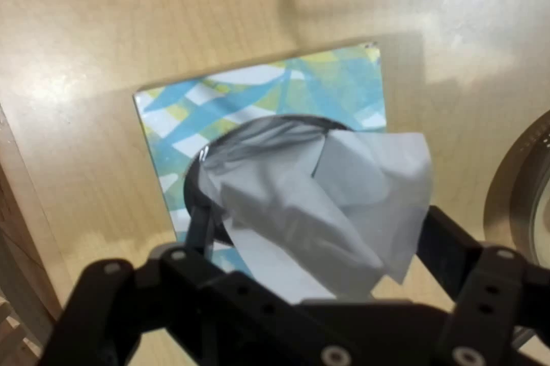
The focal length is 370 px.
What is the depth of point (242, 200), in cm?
15.9
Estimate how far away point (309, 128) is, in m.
0.173
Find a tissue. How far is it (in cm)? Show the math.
Pixel: (294, 198)
Edge pixels: (221, 208), (428, 208)
Span in pixels = 428 - 221 = 207 px
Physical span ≈ 8.5 cm
Distance = focal length · physical span / span in pixels = 370 · 8.5 / 207 = 15.2 cm
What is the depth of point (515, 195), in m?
0.325
